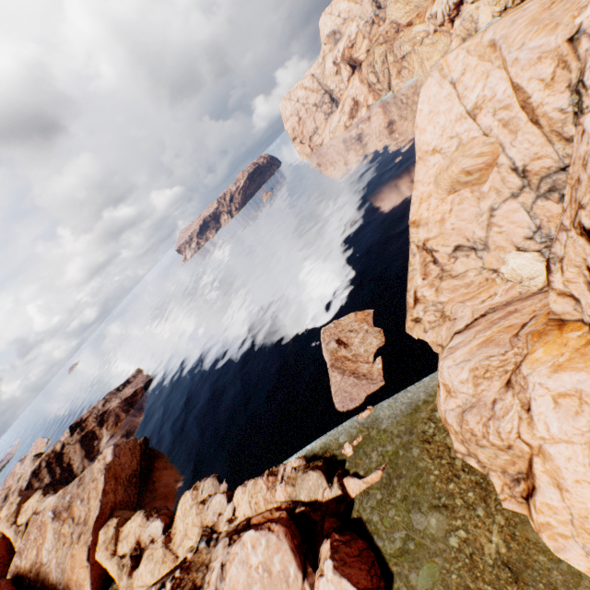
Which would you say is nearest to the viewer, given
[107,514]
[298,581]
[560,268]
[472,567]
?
[560,268]

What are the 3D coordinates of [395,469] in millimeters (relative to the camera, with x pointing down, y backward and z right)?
(13537, -22859, 7751)

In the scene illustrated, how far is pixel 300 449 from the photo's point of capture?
3356cm

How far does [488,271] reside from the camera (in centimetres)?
2698

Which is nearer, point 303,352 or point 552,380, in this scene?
point 552,380

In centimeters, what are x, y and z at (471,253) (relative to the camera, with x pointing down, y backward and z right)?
(-399, -2866, 1715)

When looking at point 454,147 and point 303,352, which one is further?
point 303,352

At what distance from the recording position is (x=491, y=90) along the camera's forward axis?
2084cm

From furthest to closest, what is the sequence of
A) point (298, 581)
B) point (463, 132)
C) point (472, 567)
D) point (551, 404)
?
point (463, 132) > point (298, 581) > point (472, 567) > point (551, 404)

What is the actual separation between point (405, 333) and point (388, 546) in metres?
20.3

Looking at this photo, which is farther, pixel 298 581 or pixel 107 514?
pixel 107 514

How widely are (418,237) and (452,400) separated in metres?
18.7

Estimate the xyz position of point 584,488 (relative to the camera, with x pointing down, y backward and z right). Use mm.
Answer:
(7933, -12117, 11871)

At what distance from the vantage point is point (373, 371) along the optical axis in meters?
33.4

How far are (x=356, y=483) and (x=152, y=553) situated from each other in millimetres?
27735

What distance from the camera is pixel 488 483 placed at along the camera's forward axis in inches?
704

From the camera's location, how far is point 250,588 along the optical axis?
766 inches

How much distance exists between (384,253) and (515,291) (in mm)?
25862

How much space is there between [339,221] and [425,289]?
41.2 m

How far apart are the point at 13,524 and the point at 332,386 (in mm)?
79398

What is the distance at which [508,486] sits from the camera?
54.3ft

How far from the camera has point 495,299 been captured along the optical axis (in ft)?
77.7

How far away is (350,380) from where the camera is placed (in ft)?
110
